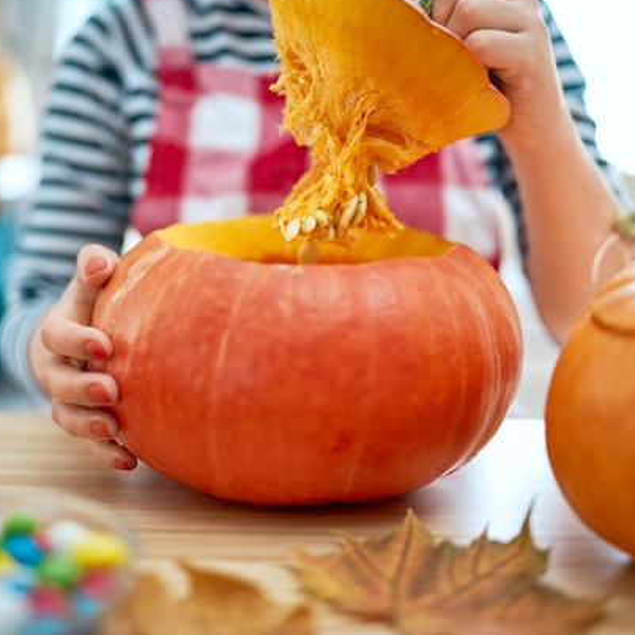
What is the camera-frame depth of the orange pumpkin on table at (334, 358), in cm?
54.4
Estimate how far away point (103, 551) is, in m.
0.39
